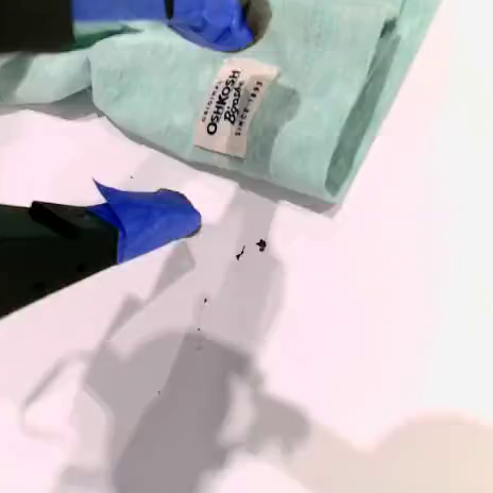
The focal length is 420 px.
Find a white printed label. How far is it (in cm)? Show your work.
Position in the image: (233, 109)
Edges: (215, 152), (253, 59)
Span in the image = √((253 − 215)² + (152 − 59)²) = 100 px
Physical span ≈ 2.3 cm
Distance from the camera = focal length × physical span ÷ span in the image = 420 × 2.3 ÷ 100 = 9.7 cm
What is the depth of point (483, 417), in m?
0.075
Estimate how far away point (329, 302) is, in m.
0.092
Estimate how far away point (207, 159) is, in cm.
10.7
